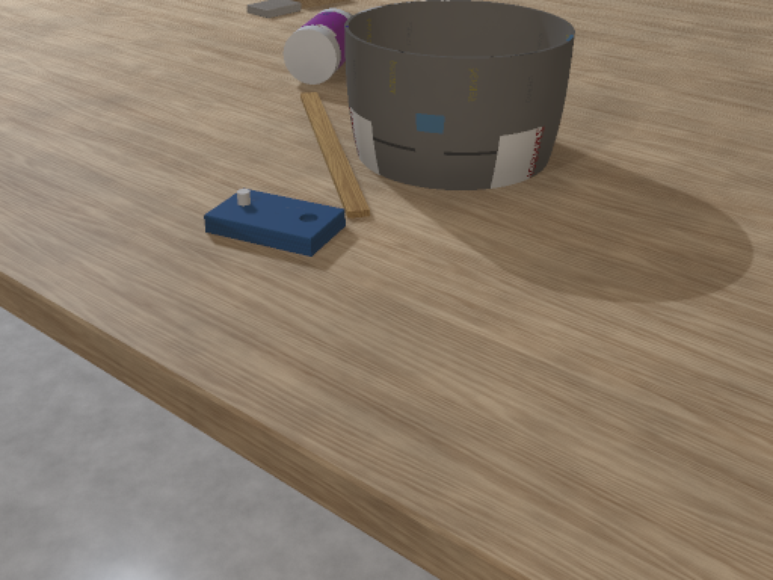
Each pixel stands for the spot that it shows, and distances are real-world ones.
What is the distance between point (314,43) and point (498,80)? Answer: 0.297 metres
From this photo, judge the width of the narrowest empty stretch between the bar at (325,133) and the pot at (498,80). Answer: 0.011 metres
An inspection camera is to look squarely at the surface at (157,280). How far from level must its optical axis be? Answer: 90 deg
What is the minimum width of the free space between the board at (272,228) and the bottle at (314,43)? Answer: 0.277 metres
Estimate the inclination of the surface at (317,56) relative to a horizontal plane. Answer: 90 deg
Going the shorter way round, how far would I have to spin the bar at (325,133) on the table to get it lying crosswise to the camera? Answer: 78 deg
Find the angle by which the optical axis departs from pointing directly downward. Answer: 59 deg
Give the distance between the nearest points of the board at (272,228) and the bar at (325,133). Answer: 0.011 metres
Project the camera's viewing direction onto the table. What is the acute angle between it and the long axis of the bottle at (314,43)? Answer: 13 deg
